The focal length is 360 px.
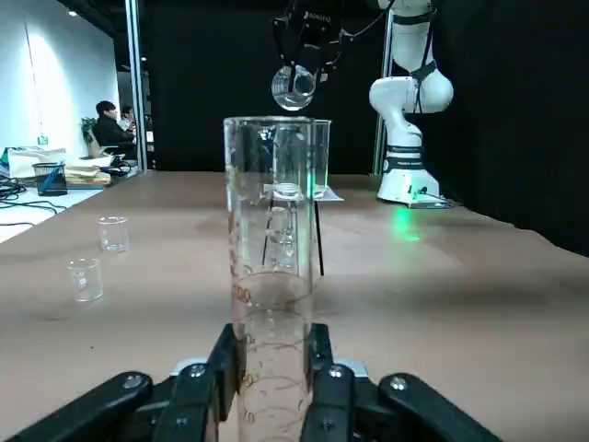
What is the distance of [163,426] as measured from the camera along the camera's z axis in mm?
78

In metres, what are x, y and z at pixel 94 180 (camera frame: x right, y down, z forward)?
(-0.721, -0.165, 1.268)

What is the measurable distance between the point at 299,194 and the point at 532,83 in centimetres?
102.9

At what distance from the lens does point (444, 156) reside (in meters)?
1.282

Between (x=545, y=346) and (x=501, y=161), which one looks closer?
(x=545, y=346)

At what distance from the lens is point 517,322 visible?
1.522ft

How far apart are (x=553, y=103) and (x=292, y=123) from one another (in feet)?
3.173

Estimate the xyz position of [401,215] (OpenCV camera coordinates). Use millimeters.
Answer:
(301, -32, 1017)

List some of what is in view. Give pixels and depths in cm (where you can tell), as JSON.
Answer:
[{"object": "graduated cylinder", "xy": [273, 275], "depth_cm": 12.3}, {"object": "person", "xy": [110, 124]}]

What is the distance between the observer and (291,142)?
0.367ft

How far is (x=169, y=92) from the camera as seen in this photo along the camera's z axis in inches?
63.48

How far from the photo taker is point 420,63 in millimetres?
1131

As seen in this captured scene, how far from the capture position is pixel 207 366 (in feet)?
0.376

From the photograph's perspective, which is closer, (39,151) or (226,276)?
(226,276)

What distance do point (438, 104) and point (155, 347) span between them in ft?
3.463

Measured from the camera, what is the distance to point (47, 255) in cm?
63.4

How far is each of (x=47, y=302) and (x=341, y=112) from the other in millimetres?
1527
